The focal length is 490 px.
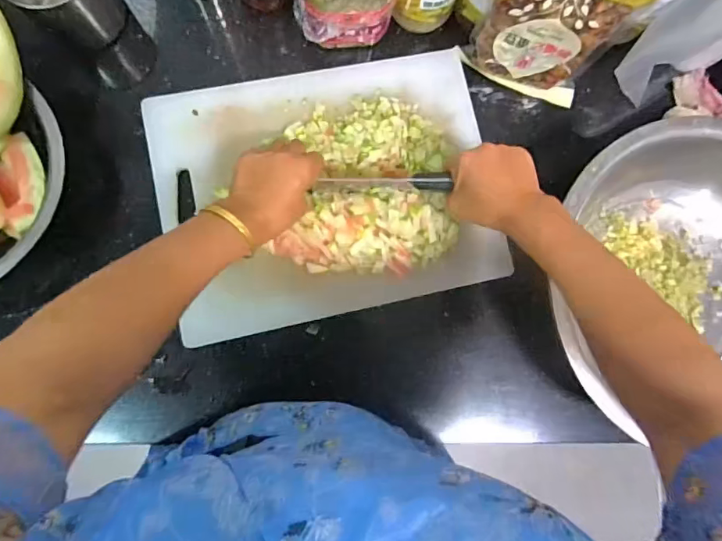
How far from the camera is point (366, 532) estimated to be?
187 mm

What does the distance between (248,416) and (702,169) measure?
616 mm

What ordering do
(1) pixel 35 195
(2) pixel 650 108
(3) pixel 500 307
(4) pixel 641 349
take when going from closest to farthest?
(4) pixel 641 349 < (1) pixel 35 195 < (3) pixel 500 307 < (2) pixel 650 108

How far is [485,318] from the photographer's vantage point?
0.601 metres

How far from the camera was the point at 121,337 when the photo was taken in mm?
324

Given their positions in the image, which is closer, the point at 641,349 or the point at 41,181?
the point at 641,349

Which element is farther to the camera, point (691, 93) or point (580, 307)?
point (691, 93)

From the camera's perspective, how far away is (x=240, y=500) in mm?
187

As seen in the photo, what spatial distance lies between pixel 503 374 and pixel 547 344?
0.209ft

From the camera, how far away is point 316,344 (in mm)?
580

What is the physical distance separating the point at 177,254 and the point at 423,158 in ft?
1.007

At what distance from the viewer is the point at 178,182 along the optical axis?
573 mm

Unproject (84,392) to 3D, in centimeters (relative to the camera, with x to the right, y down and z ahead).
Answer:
(-16.0, 7.0, 29.5)

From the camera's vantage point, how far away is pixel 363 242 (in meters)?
0.548

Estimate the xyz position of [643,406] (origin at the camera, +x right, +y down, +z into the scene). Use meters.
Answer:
(0.192, 0.092, 0.334)

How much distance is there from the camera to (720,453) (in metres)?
0.267

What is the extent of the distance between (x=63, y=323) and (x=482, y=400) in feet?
1.525

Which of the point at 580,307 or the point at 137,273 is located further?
the point at 580,307

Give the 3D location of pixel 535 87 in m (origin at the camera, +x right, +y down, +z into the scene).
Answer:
(0.226, -0.237, 0.614)

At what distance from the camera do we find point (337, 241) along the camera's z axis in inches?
21.38

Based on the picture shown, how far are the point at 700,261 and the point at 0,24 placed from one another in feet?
2.730

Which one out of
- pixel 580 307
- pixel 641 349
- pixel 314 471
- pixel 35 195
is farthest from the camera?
pixel 35 195

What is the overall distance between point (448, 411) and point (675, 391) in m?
0.319
